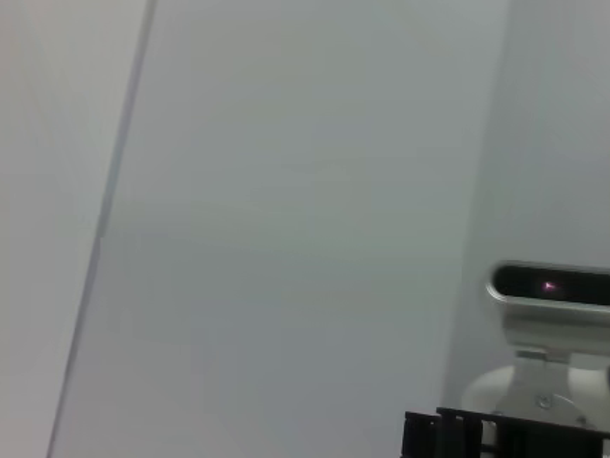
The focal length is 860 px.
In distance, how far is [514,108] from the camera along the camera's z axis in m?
1.237

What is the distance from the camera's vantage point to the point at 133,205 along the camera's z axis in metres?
0.864

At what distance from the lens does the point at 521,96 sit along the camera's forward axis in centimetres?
124.1

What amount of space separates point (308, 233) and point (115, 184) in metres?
0.207

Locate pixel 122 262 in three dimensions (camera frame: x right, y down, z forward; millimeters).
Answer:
(-183, 33, 854)

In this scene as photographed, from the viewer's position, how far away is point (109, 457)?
0.818m

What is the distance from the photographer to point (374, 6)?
871 millimetres

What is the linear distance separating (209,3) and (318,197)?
0.241 metres

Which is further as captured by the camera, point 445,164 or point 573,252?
point 573,252

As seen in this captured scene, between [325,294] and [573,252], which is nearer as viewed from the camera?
[325,294]

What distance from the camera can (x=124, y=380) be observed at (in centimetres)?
83.0

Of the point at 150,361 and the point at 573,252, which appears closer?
the point at 150,361

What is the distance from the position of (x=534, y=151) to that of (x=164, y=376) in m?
0.646

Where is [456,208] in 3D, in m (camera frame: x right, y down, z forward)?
(0.144, -0.020, 0.822)

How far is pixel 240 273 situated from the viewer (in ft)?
2.746

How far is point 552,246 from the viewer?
1.168 metres

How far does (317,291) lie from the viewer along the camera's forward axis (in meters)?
0.823

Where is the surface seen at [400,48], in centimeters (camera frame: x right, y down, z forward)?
(9.5, -17.9, 85.9)

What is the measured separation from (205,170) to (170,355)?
0.614 feet

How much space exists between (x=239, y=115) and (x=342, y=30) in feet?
0.443

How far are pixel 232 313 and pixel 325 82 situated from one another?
248mm
